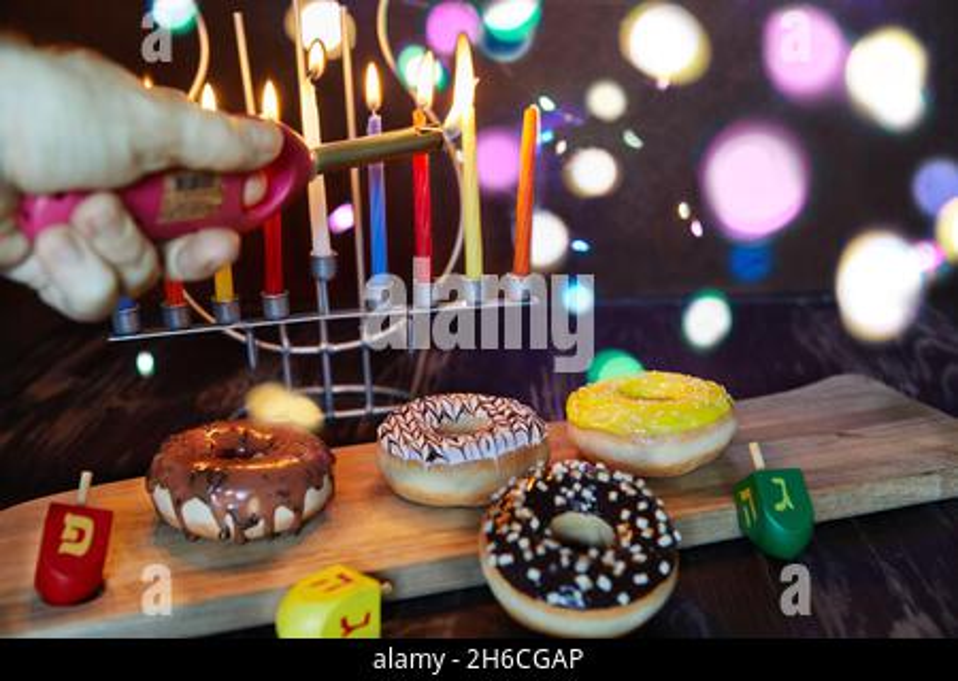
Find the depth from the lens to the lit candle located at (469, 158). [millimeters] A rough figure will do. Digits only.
729
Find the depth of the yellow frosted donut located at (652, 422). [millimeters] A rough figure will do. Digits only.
725
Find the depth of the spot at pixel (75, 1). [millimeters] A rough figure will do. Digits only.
947
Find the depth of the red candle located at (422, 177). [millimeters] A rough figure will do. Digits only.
741
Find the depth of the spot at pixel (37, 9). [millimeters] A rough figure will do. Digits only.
940
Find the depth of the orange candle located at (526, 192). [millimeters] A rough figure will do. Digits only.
752
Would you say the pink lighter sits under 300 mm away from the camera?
no
